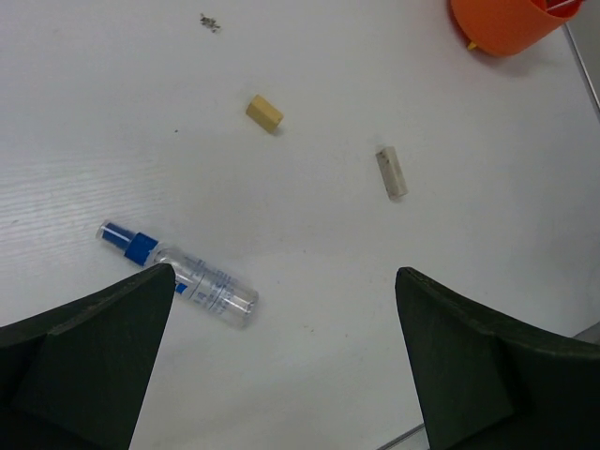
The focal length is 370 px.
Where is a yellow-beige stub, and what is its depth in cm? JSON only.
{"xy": [264, 112], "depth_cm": 34.1}
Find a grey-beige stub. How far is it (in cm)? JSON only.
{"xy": [392, 172], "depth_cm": 38.7}
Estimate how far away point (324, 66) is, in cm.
40.3
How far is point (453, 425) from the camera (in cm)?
9.5
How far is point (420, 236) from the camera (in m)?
0.403
